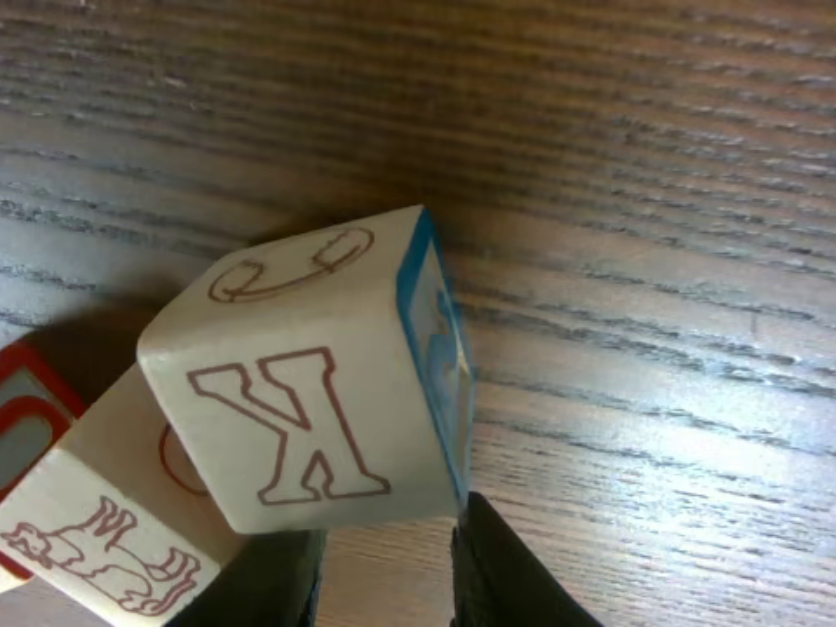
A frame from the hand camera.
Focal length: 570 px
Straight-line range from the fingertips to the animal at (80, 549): 45 millimetres.
